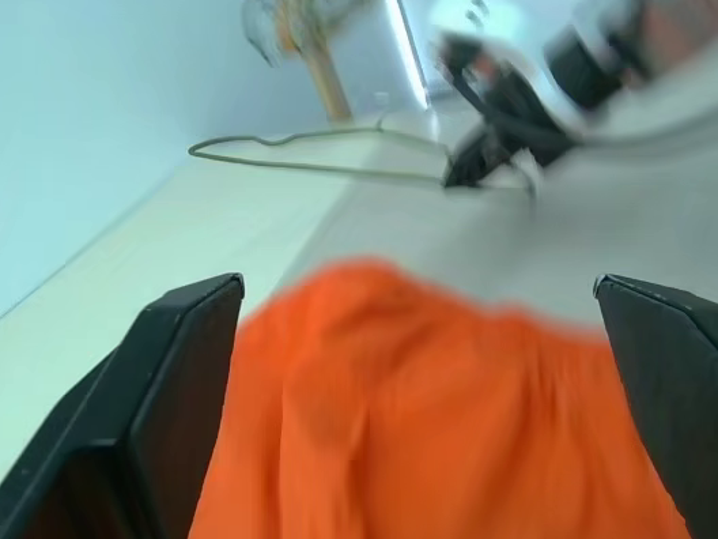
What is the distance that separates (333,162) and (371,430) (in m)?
0.482

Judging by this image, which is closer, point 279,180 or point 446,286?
point 446,286

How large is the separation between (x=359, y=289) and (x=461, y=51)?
15.7 centimetres

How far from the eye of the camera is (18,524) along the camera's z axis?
54 mm

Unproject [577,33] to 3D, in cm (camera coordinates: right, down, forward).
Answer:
(12.0, -13.0, 28.8)

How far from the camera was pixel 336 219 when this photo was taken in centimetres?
55.3

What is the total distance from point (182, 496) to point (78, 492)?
0.015 meters

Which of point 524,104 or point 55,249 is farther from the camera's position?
point 55,249

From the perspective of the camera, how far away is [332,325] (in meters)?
0.323

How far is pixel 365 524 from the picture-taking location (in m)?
0.225

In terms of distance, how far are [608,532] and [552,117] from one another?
0.710 feet

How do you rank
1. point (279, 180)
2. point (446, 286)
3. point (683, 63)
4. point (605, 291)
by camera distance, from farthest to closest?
point (279, 180)
point (446, 286)
point (683, 63)
point (605, 291)

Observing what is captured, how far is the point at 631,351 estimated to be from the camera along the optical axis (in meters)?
0.092

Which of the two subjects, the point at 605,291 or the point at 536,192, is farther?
the point at 536,192

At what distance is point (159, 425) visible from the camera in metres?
0.066

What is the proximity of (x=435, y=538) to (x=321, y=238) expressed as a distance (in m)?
0.348

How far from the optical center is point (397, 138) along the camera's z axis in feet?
2.275

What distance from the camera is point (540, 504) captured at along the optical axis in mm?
217

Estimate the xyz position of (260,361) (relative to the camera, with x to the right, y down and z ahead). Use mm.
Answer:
(-65, 60, 351)

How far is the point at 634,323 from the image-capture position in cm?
9.1

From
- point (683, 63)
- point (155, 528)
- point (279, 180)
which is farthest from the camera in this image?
point (279, 180)

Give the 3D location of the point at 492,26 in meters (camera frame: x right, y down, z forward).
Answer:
(0.076, -0.139, 0.301)
